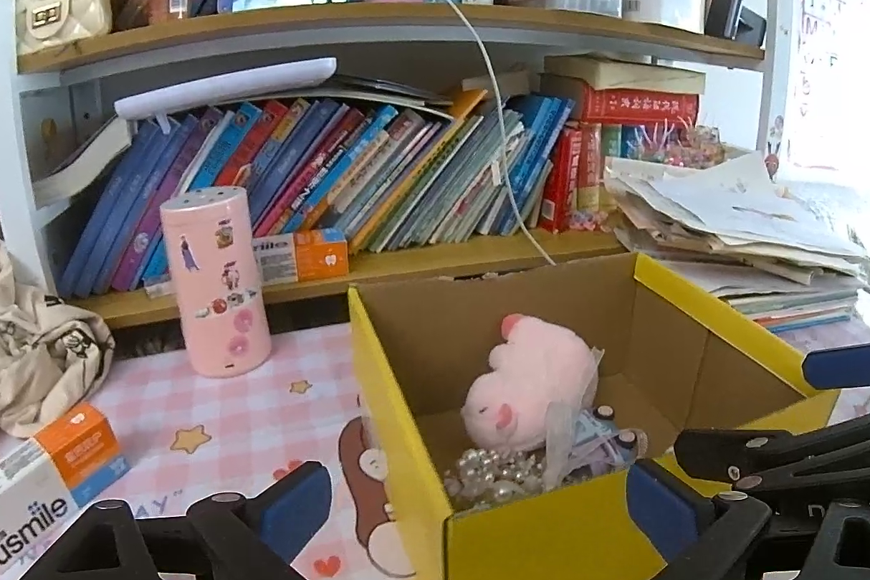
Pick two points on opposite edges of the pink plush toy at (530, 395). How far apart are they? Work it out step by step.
True span ≈ 10.0 cm
Endpoints: (504, 451), (564, 327)
Span in the image = sqrt((564 - 504)^2 + (451 - 327)^2) = 138 px
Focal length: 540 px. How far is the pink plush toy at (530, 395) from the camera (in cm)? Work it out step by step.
Depth = focal length * true span / span in the image = 540 * 10.0 / 138 = 39.1 cm
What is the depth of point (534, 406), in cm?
35.8
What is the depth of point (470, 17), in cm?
48.0
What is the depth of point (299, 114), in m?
0.536
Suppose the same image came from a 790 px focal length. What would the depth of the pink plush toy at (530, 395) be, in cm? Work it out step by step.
Depth = focal length * true span / span in the image = 790 * 10.0 / 138 = 57.2 cm
